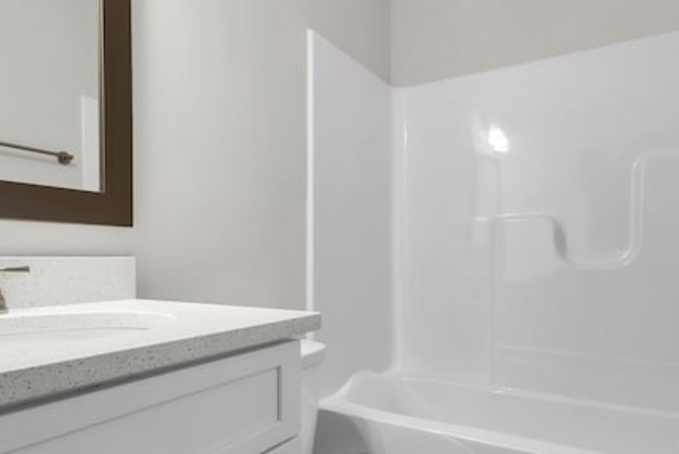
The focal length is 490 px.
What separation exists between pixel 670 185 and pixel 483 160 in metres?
0.71

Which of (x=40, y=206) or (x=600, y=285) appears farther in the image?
(x=600, y=285)

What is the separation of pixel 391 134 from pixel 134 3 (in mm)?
1484

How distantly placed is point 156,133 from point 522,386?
176 cm

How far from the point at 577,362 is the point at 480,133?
42.4 inches

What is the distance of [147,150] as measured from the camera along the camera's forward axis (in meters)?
1.23

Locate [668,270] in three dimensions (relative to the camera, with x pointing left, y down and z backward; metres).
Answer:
(-1.24, 0.17, -1.89)

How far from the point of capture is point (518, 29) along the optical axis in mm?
2257

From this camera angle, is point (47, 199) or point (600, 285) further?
point (600, 285)

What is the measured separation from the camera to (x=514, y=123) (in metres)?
2.23

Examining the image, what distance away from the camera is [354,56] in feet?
7.29

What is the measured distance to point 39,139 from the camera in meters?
1.02

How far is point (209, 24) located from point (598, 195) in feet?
5.23

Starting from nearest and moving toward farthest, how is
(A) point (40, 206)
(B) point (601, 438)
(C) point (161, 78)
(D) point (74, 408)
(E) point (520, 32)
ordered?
(D) point (74, 408), (A) point (40, 206), (C) point (161, 78), (B) point (601, 438), (E) point (520, 32)

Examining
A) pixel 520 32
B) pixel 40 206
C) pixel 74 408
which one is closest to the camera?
pixel 74 408

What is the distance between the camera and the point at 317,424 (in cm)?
168

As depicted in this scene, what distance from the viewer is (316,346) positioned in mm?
1313

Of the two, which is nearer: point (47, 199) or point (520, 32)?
point (47, 199)

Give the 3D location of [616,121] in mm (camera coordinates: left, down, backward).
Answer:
(-1090, -407, -2025)

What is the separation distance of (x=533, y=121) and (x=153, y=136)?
5.29 feet

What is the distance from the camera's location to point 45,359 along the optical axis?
1.47 feet

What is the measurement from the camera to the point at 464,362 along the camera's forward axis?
223 cm

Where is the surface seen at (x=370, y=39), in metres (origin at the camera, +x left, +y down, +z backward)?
(-0.14, -0.86, -2.37)
